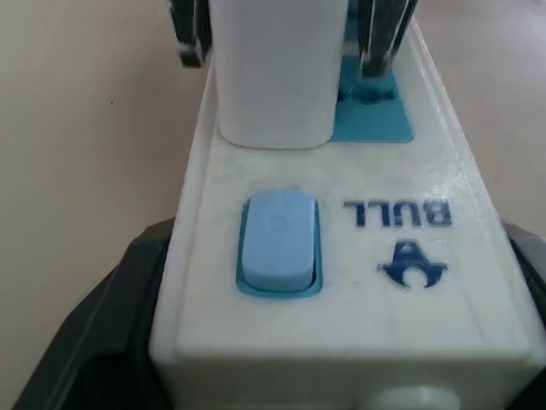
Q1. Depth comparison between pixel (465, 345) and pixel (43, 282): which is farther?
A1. Pixel (43, 282) is the farther one.

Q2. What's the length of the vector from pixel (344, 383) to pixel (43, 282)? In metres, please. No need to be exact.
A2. My estimate is 0.08 meters.

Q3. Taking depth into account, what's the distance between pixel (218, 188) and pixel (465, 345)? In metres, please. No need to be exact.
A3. Close to 0.05 meters.

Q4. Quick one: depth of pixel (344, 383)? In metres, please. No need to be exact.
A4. Estimated at 0.07 meters.

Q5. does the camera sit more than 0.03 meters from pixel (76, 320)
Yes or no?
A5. Yes.

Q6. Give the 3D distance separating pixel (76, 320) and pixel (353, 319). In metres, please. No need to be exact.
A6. Approximately 0.04 meters.

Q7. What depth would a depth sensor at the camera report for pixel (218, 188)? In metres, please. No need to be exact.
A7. I'd estimate 0.08 meters.

